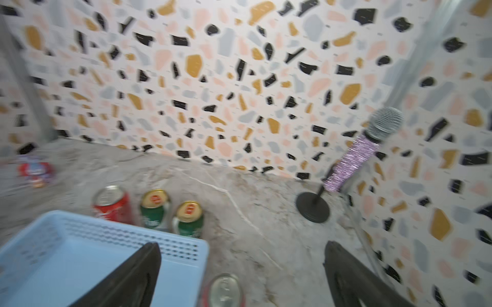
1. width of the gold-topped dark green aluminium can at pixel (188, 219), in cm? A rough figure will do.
6
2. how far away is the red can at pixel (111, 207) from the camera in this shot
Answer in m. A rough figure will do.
0.35
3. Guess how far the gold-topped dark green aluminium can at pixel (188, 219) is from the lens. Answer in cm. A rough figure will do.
35
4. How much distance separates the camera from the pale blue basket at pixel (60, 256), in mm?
359
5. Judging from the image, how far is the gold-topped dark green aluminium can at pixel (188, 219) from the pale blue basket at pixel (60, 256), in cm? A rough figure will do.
28
